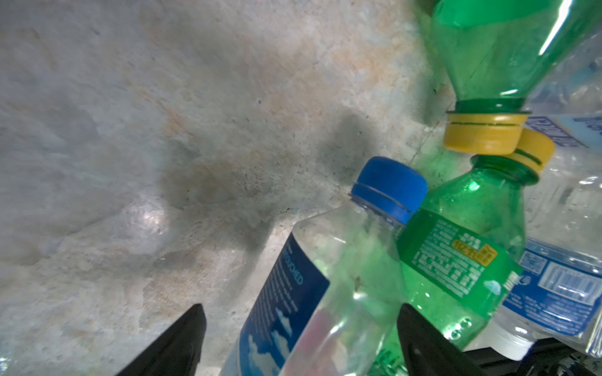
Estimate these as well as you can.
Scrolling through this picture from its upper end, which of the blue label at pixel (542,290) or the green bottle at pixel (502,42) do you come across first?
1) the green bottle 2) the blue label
1
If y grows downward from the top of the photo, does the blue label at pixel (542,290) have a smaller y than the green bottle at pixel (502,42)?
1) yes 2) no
2
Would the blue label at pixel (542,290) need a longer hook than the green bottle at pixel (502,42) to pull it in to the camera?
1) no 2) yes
2
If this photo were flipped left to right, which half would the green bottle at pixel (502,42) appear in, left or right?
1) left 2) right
1
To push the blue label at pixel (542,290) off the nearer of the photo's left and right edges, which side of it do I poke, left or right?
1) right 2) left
2
